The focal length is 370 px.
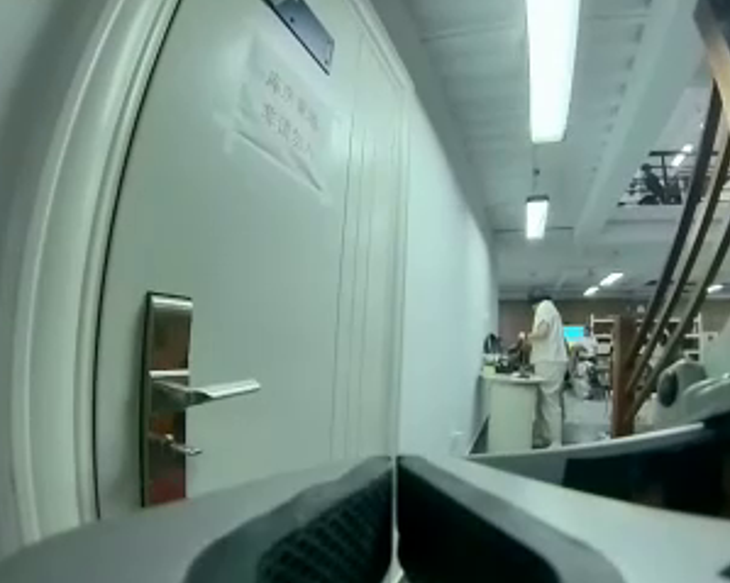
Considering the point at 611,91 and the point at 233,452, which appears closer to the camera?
the point at 233,452

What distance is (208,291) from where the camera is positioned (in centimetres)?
53.9

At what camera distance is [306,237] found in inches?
30.72

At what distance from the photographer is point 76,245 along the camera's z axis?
0.348 meters

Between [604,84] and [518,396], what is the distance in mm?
2500

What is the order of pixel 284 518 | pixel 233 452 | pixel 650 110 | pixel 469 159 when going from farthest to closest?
pixel 469 159 → pixel 650 110 → pixel 233 452 → pixel 284 518

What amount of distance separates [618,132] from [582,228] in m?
1.797

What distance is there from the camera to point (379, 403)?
113.4 centimetres

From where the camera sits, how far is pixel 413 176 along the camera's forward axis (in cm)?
152.5

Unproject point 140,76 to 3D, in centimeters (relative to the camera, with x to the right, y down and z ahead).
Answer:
(-30.0, -28.0, 40.7)

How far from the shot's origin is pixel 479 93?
80.83 inches

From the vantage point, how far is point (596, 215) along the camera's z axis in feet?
10.957

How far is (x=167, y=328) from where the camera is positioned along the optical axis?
1.510 feet

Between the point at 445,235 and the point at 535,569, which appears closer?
the point at 535,569

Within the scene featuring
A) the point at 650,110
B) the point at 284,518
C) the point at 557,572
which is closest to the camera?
the point at 557,572

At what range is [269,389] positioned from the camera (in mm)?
666

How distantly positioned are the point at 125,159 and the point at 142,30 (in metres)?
0.180

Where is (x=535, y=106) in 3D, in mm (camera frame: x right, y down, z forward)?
(846, -931, 1606)

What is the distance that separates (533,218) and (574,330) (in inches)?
72.27

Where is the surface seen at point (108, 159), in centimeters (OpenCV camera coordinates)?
(-30.9, -15.5, 38.2)

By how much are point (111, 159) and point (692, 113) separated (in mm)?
3946

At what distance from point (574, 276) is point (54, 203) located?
4.893 m

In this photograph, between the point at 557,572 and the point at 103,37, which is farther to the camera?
the point at 103,37
